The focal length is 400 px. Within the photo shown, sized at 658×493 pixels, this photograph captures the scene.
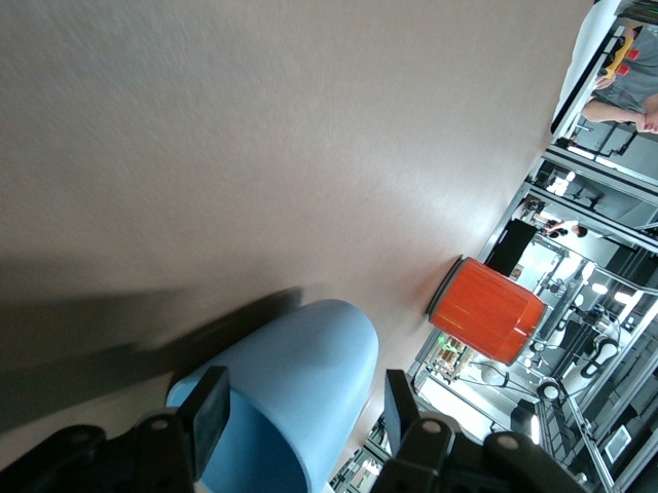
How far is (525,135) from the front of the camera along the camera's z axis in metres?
0.783

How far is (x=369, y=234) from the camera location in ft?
1.002

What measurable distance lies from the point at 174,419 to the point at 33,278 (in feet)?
0.177

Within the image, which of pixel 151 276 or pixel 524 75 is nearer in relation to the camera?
pixel 151 276

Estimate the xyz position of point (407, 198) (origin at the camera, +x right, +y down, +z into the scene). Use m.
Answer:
(0.064, -0.045, 0.340)

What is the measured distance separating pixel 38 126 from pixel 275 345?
12.8 centimetres

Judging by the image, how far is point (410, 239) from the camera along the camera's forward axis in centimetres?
42.4

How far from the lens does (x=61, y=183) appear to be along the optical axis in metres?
0.096

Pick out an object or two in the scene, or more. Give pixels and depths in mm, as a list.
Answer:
- cup [299,371]: 175 mm

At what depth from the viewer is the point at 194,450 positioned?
0.119m

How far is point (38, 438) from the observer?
0.431ft

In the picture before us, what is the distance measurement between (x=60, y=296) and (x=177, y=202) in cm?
4.3

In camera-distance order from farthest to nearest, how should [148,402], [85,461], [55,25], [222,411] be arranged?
[148,402], [222,411], [85,461], [55,25]

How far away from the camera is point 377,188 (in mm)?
270

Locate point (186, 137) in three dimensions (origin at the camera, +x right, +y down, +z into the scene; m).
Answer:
(-0.044, -0.034, 0.119)

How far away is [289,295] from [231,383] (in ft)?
0.287

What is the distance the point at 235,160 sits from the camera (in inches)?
5.59
